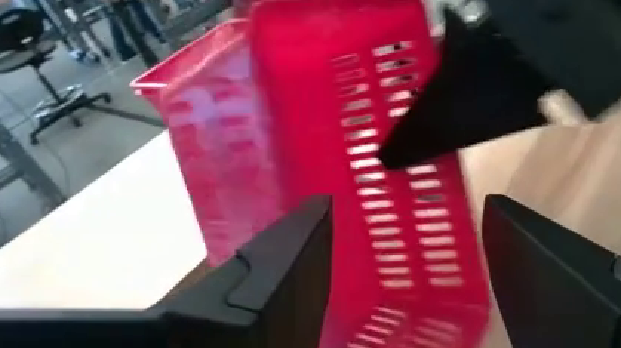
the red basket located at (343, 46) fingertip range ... 106 millimetres
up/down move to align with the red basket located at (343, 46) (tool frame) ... up: 22 millimetres
